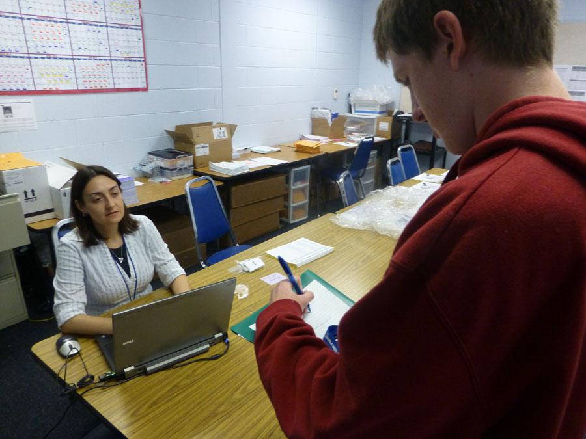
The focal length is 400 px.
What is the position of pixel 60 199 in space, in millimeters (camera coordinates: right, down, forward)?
(-1414, -123, 2430)

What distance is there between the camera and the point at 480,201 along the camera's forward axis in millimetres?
378

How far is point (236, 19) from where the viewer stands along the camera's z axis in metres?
3.93

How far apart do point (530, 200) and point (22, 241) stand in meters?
2.63

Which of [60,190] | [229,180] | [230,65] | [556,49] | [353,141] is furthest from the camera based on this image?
[353,141]

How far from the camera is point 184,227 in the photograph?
3.25 metres

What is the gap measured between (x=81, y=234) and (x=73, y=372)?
2.20 feet

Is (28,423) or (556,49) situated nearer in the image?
(556,49)

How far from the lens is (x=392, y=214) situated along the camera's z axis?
2400 millimetres

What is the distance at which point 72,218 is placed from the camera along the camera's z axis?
5.63 ft

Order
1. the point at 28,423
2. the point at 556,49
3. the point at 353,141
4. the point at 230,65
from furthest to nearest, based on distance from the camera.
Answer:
the point at 353,141, the point at 230,65, the point at 28,423, the point at 556,49

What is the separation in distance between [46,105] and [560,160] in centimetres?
322

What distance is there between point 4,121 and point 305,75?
330 centimetres

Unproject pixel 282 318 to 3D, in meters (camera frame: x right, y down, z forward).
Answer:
(-0.02, 0.17, 0.70)

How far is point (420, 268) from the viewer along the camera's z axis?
0.40 m

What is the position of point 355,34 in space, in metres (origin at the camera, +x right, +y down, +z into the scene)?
(0.89, -2.62, 5.65)

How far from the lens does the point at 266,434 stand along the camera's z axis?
948 mm

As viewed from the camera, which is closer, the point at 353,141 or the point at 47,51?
the point at 47,51

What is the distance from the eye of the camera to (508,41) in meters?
0.49

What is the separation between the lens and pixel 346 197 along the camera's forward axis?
9.40 ft

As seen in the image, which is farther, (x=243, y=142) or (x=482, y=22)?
(x=243, y=142)

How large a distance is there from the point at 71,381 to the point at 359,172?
389cm

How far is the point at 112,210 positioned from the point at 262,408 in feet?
3.56
